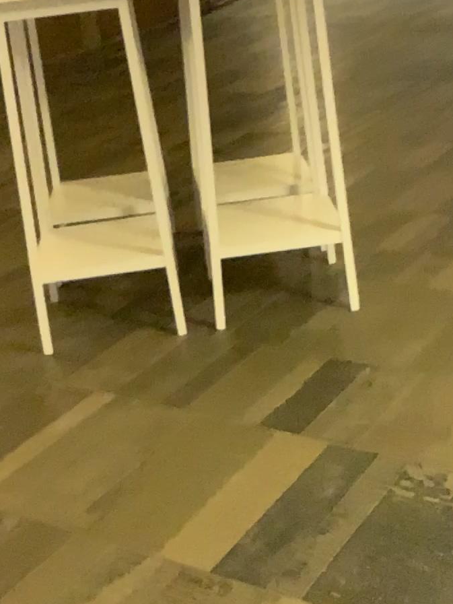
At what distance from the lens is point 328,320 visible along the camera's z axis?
3.59 metres

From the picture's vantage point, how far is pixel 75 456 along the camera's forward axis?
117 inches

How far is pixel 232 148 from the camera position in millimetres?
4673

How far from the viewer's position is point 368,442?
288cm

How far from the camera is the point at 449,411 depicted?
297cm

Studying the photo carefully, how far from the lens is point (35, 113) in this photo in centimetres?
387

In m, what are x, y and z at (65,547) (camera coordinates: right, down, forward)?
(-0.38, 0.58, 2.59)

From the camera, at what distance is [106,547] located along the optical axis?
2574mm

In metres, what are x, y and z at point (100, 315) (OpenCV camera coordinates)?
(-0.45, 0.05, 3.87)

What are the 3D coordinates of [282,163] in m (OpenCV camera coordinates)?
(0.23, -0.55, 4.31)

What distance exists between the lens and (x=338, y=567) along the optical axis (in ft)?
7.88

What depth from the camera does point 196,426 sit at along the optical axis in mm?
3057
